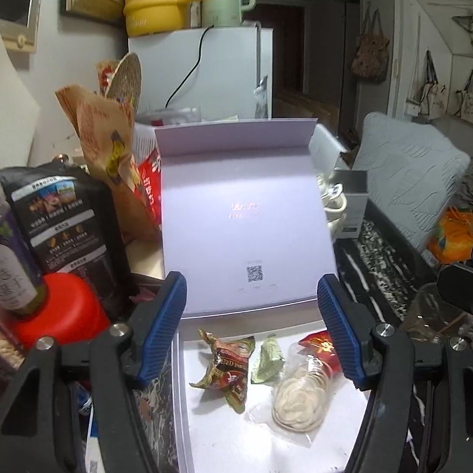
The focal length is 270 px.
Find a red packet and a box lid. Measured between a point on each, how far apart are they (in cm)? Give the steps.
Red packet: pixel (319, 348), depth ≈ 28.7 cm
Box lid: pixel (242, 227), depth ≈ 34.6 cm
Offset across the image ≈ 17.5 cm
Depth offset = 34.6 - 28.7 = 5.9 cm
Total distance = √(offset across the image² + depth offset²) = √(17.5² + 5.9²) = 18.5 cm
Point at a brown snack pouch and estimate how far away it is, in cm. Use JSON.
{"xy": [226, 369], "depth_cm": 24.8}
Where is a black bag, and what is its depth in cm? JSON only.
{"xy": [72, 227], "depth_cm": 25.7}
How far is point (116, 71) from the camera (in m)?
0.410
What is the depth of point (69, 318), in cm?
18.4
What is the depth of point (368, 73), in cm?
182.9
